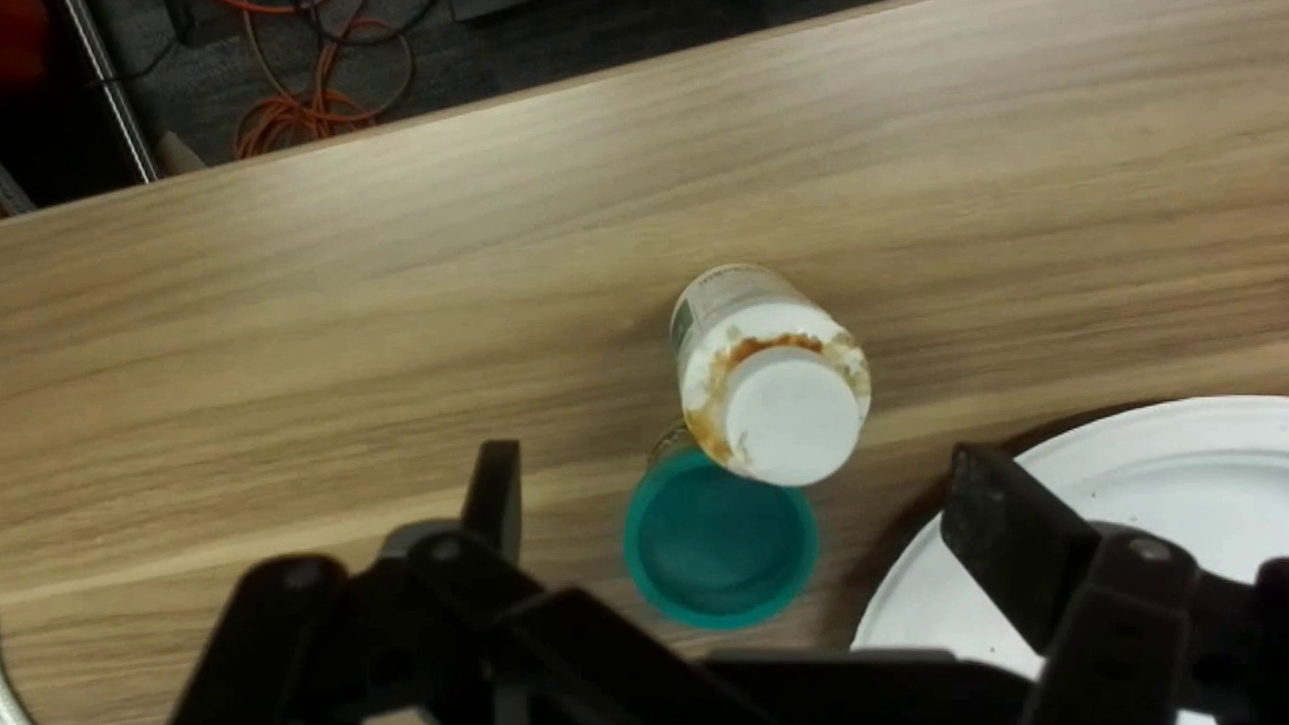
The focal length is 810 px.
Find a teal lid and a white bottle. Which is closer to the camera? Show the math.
Teal lid: at (719, 529), depth ≈ 21.6 cm
White bottle: at (774, 371), depth ≈ 15.9 cm
Comparison: 15.9 < 21.6
Answer: white bottle
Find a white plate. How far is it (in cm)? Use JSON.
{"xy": [1173, 468], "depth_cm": 24.3}
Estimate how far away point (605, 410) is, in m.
0.26
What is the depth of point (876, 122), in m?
0.24
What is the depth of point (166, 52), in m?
1.36
